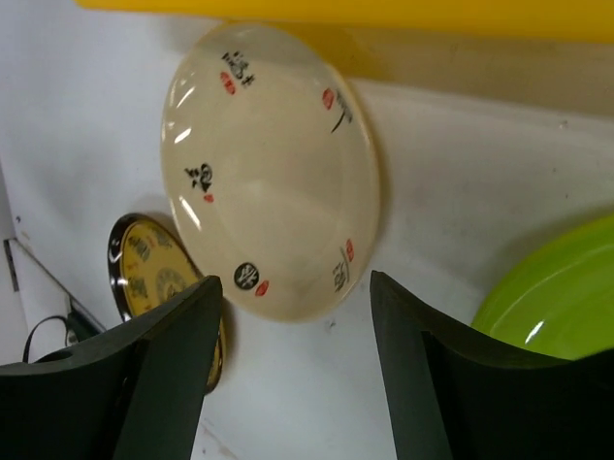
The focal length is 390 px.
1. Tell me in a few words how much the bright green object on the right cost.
Can't tell from the photo.
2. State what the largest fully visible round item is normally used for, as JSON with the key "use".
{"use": "serving or holding food"}
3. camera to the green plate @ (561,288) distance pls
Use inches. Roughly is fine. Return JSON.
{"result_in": 5}
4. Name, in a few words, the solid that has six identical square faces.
A cube.
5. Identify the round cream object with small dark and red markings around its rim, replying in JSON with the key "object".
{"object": "plate"}
